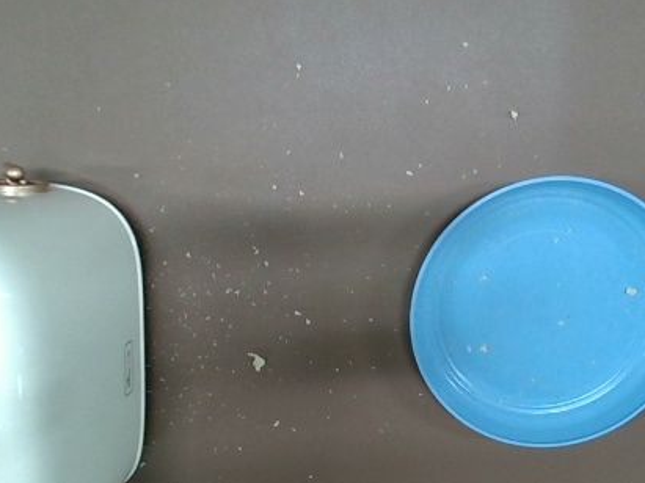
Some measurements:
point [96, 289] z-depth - 37 cm
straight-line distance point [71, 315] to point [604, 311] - 35 cm
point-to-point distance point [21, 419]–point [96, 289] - 9 cm
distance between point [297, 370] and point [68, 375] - 17 cm
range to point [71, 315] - 34 cm
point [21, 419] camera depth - 30 cm
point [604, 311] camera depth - 42 cm
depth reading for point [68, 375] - 33 cm
